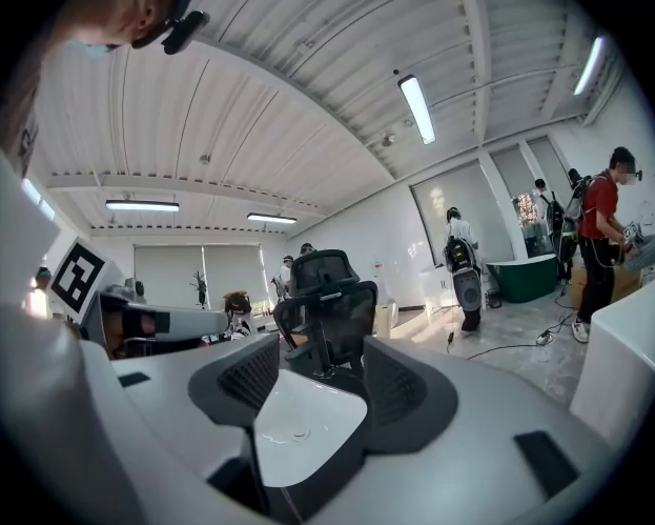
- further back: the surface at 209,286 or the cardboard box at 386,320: The surface at 209,286.
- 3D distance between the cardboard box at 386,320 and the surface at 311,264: 0.44 metres.
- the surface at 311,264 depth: 0.72 metres.
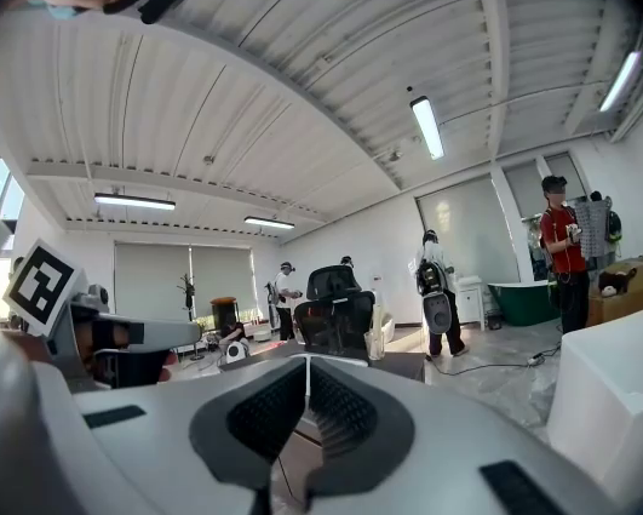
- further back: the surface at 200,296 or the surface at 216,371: The surface at 200,296.
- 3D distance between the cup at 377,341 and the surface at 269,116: 2.21 metres.
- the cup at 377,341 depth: 0.65 metres.
